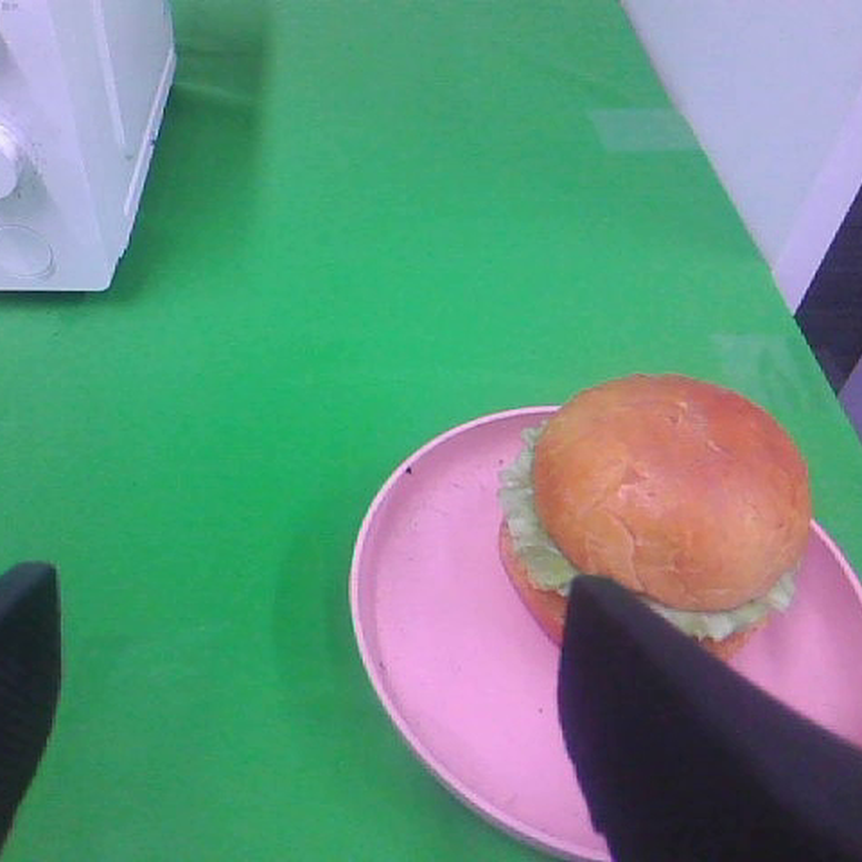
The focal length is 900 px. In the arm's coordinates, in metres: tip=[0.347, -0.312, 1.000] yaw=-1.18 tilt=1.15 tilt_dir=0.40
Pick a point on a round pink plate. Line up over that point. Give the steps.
Round pink plate: pixel (439, 618)
Where the gripper would land: below the image
Error right in the image ~ 0.055 m
Error up in the image ~ 0.142 m
Image right, in the arm's axes = (cos(yaw), sin(yaw)) = (cos(-1.18), sin(-1.18)) = (0.381, -0.925)
Image up, in the arm's axes = (-sin(yaw), cos(yaw)) = (0.925, 0.381)
Move = error right * image right + error up * image up = 0.055 * (0.381, -0.925) + 0.142 * (0.925, 0.381) = (0.152, 0.003) m
Goal = tip + move = (0.347, -0.312) + (0.152, 0.003) = (0.499, -0.309) m
Length of the move = sqrt(0.152**2 + 0.003**2) = 0.152 m
Already lined up (within 0.02 m)? 0.152 >= 0.02, so no
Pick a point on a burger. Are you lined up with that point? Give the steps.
Burger: pixel (658, 507)
Where the gripper would land: below the image
Error right in the image ~ 0.122 m
Error up in the image ~ 0.133 m
Image right, in the arm's axes = (cos(yaw), sin(yaw)) = (cos(-1.18), sin(-1.18)) = (0.381, -0.925)
Image up, in the arm's axes = (-sin(yaw), cos(yaw)) = (0.925, 0.381)
Move = error right * image right + error up * image up = 0.122 * (0.381, -0.925) + 0.133 * (0.925, 0.381) = (0.170, -0.062) m
Goal = tip + move = (0.347, -0.312) + (0.170, -0.062) = (0.517, -0.374) m
Length of the move = sqrt(0.170**2 + (-0.062)**2) = 0.181 m
Lined up (within 0.02 m)? 0.181 >= 0.02, so no
